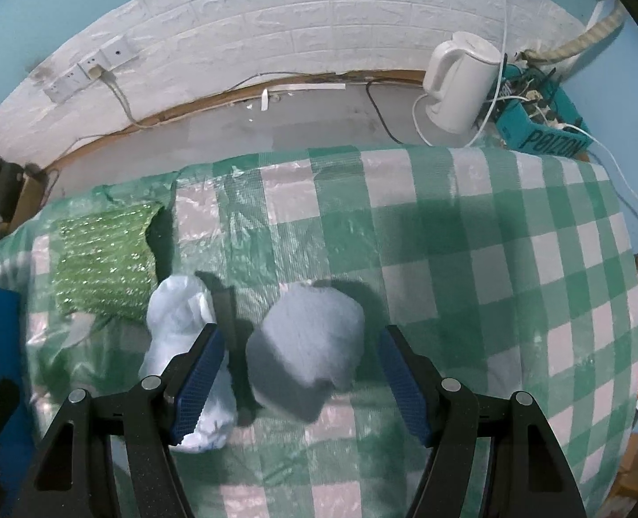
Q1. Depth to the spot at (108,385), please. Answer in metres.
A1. approximately 0.136 metres

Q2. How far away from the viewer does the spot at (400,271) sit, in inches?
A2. approximately 6.1 inches

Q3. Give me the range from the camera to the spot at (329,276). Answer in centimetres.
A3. approximately 15.5 centimetres

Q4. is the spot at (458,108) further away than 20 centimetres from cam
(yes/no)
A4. yes

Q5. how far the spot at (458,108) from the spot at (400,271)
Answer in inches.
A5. approximately 23.6 inches

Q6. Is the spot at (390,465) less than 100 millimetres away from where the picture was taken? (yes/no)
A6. no

